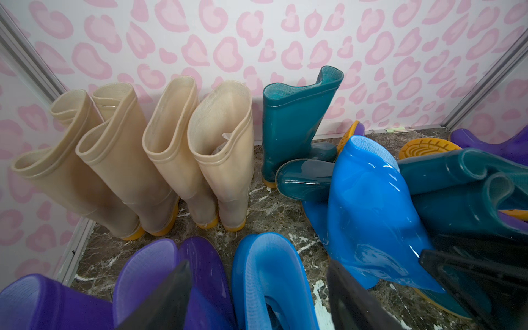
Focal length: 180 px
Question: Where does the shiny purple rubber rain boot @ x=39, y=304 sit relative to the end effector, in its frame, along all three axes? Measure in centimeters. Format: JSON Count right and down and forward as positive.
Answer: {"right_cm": -15, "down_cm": 5, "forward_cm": 1}

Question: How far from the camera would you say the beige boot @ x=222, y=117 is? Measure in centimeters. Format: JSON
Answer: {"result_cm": 33}

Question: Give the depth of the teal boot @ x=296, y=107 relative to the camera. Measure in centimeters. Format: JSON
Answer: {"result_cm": 31}

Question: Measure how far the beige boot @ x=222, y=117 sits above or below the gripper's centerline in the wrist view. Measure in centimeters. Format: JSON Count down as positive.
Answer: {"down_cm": -1}

